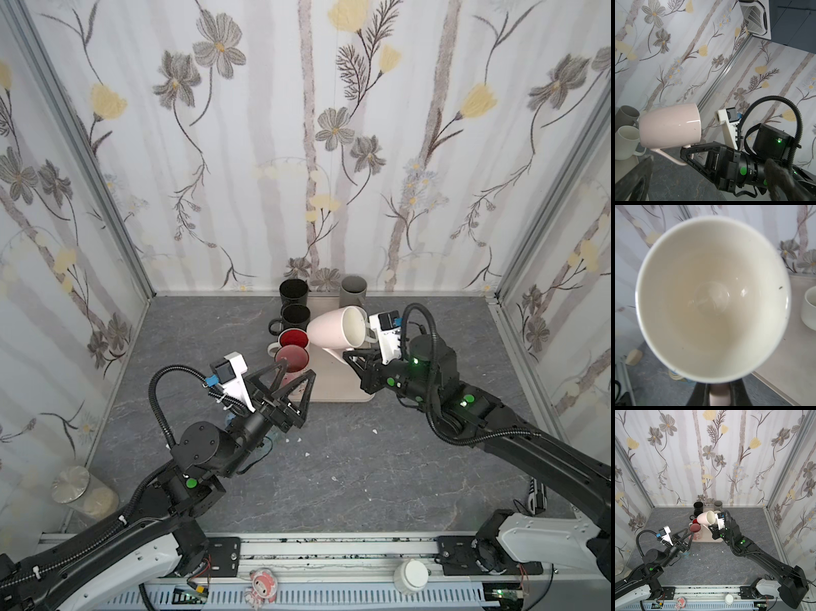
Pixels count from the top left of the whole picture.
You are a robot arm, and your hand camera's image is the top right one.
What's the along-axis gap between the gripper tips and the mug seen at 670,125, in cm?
9.6 cm
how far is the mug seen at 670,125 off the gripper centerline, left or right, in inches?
left: 2.5 in
